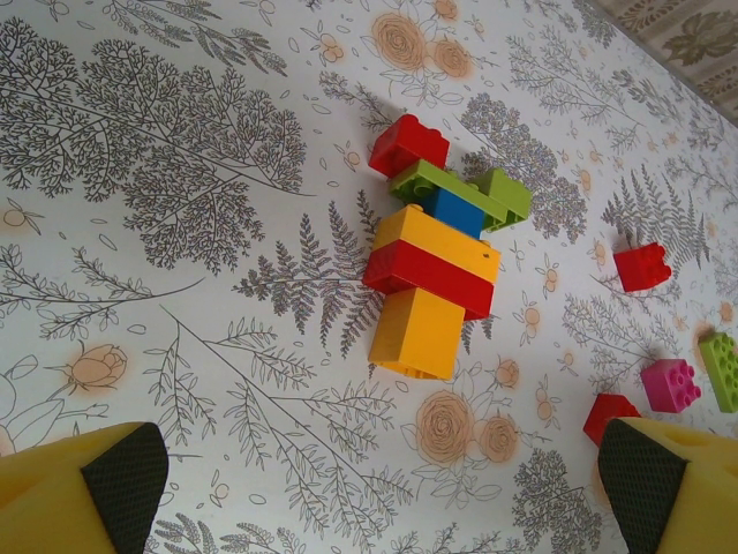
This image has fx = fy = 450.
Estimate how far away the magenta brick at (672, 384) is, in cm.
33.5
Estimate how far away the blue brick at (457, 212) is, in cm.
25.3
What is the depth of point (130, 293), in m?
0.19
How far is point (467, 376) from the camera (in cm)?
26.6
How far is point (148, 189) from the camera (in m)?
0.20
